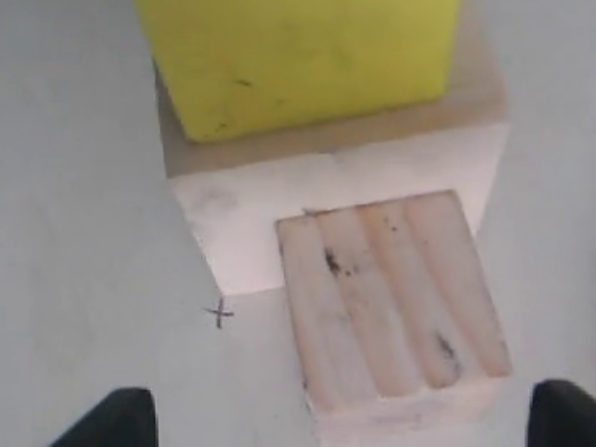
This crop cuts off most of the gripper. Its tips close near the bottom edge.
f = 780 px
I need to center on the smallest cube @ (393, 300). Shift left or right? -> Right
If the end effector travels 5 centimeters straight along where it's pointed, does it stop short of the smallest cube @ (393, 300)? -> Yes
